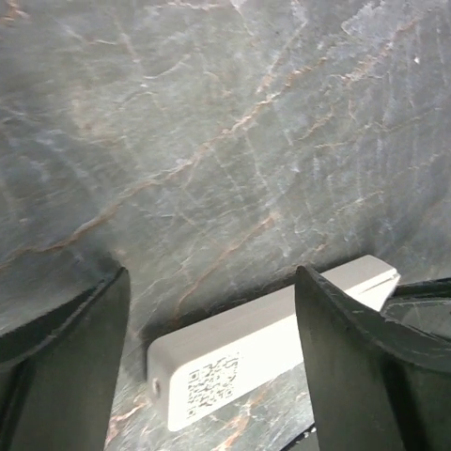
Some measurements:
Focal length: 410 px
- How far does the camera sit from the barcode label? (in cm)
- Approx. 16.6cm
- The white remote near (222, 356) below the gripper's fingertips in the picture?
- Yes
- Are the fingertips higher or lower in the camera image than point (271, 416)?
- Higher
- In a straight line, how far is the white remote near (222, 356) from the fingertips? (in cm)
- Approx. 3.8cm
